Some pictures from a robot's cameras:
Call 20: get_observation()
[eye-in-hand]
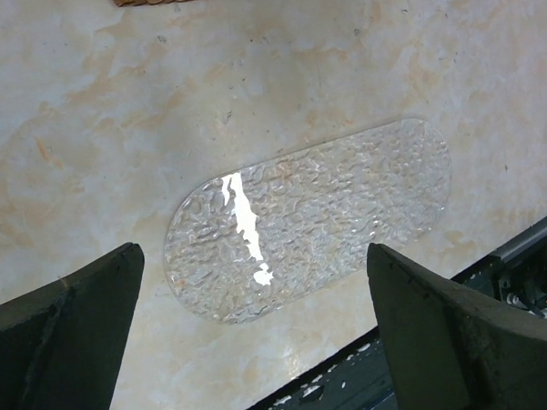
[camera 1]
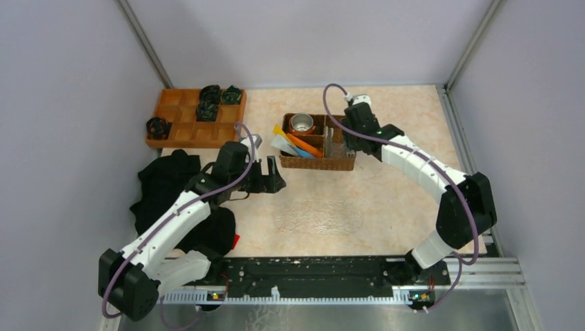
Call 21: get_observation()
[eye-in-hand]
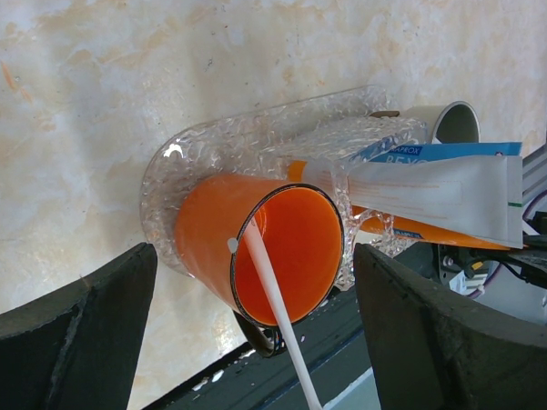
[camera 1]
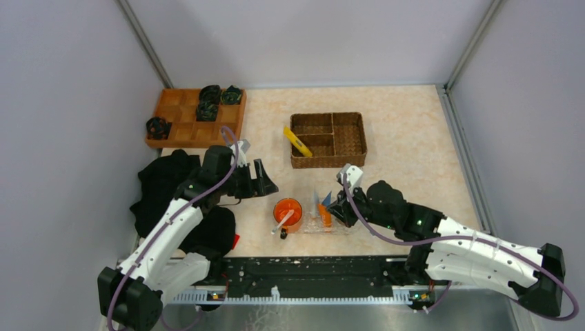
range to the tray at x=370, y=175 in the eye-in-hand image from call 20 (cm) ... 36
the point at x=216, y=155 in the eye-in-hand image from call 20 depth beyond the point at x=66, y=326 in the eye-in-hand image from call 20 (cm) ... 20
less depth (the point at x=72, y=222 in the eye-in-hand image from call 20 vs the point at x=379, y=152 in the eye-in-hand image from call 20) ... point at x=72, y=222 in the eye-in-hand image from call 20
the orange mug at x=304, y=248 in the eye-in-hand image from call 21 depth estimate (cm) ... 27
